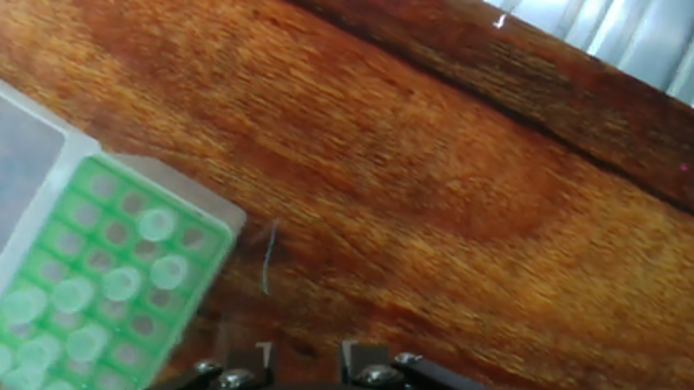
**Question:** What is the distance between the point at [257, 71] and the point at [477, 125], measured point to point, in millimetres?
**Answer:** Around 157 millimetres.

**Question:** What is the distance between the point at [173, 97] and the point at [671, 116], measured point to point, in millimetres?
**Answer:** Around 343 millimetres.

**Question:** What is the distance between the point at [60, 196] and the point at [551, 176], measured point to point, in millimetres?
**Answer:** Around 320 millimetres.

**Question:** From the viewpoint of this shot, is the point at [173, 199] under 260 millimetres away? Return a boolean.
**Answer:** False

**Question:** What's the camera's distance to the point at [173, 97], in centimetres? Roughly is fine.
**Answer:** Around 51 centimetres.

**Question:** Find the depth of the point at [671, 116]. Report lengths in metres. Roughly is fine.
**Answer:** Around 0.52 metres.

